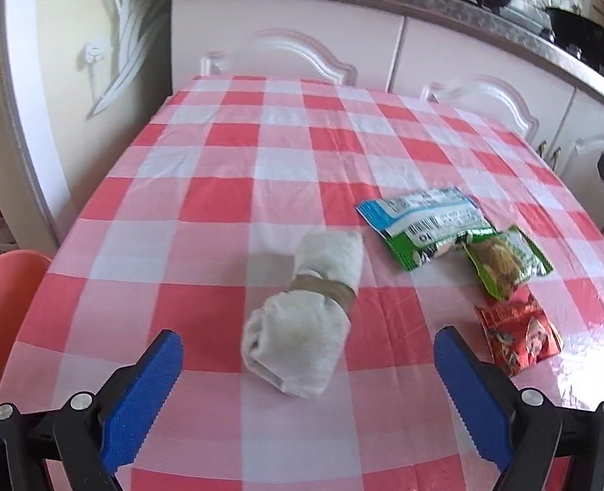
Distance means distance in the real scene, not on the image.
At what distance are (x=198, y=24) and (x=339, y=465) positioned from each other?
0.61m

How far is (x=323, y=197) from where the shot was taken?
0.867ft

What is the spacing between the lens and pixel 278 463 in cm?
12.5

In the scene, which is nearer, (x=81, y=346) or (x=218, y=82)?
(x=81, y=346)

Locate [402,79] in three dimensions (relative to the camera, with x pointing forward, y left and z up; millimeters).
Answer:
(498, -177, 297)

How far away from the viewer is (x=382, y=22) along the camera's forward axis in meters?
0.43

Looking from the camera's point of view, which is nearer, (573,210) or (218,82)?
(573,210)

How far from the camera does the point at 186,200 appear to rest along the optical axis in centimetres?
24.4

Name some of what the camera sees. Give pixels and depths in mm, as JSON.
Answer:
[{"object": "rolled white cloth", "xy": [304, 316], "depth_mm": 143}, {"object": "red-and-white checked table", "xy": [257, 149], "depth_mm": 309}]

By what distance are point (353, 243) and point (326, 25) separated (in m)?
0.45

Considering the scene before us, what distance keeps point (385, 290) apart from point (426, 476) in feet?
0.39

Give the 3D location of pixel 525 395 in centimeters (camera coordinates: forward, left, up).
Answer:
(6.3, -5.9, -4.0)

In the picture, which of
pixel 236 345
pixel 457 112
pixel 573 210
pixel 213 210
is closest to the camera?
pixel 236 345

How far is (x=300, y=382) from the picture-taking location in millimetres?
142

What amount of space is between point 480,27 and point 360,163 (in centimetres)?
38.2

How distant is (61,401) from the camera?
0.406 feet

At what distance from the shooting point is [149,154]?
0.29 m

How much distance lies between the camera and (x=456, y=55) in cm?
45.1
